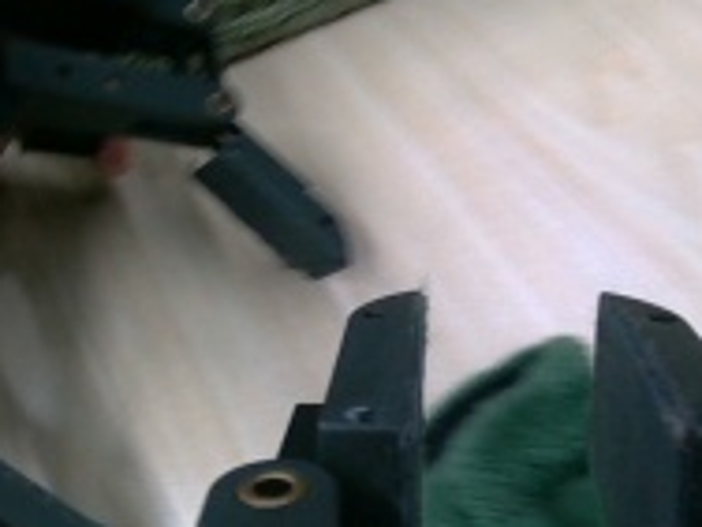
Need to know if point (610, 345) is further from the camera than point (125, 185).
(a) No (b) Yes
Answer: (a)
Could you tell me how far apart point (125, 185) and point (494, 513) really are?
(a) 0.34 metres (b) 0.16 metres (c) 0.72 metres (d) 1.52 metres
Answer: (b)
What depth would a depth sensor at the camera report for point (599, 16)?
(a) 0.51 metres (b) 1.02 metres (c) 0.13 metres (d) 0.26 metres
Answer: (d)
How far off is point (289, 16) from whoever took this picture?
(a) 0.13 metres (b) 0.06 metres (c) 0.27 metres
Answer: (c)
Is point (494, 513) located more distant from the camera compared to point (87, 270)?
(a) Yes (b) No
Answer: (b)
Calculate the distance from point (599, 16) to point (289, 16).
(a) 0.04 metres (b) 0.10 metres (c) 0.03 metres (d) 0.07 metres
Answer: (b)
